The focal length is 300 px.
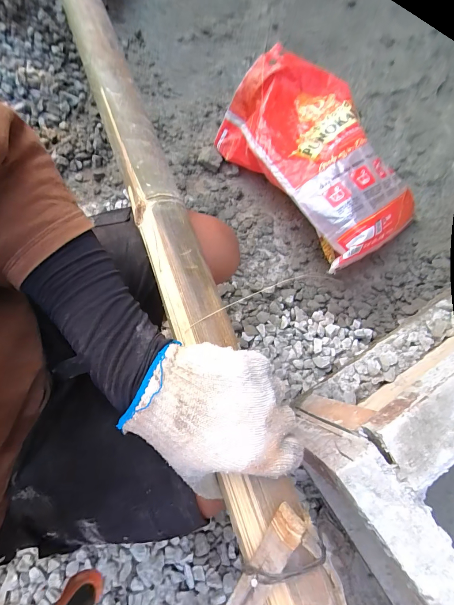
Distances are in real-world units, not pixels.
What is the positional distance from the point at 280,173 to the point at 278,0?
3.339ft

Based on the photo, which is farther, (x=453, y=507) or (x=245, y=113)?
(x=245, y=113)

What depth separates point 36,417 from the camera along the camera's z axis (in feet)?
1.087

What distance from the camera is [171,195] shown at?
1.050 feet

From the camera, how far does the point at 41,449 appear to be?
30.7 cm

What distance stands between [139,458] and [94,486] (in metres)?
0.058

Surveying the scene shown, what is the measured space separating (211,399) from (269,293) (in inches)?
21.00

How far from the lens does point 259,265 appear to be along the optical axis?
2.517ft

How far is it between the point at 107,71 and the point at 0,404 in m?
0.406

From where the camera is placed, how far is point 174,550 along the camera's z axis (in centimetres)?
57.0

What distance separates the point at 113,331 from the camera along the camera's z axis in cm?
23.2

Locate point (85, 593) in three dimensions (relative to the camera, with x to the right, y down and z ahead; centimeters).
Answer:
(-13.6, 28.2, 28.6)

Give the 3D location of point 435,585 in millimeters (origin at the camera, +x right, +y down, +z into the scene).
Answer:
(182, 248, 259)

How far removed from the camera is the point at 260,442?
0.221m

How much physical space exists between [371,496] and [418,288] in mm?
631

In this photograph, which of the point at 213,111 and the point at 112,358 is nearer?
the point at 112,358

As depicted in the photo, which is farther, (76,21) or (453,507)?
(453,507)

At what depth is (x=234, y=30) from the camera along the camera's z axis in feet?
3.634

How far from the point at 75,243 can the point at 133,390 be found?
0.419ft

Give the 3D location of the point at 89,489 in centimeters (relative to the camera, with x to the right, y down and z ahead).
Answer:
(-13.7, 18.7, 29.6)

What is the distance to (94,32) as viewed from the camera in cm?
38.0

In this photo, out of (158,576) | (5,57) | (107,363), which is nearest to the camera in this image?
(107,363)

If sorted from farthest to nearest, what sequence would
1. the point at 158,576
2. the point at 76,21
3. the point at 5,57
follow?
the point at 5,57, the point at 158,576, the point at 76,21
